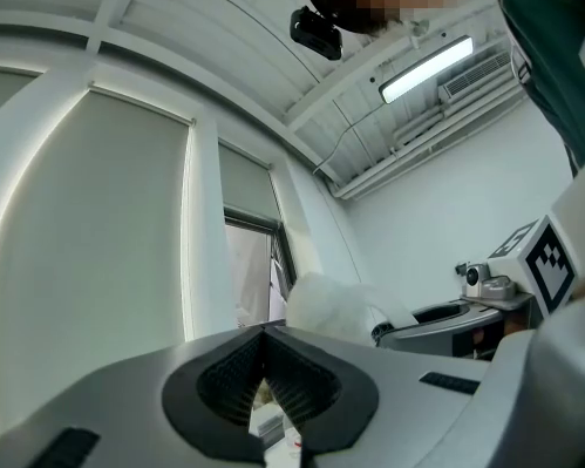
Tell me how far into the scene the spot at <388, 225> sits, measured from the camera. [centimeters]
229.6 centimeters.

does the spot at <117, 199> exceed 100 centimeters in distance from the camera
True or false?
False.

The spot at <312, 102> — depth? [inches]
52.6 inches.

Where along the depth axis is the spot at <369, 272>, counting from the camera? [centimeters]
224.3 centimeters.

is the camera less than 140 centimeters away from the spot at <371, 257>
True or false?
False.

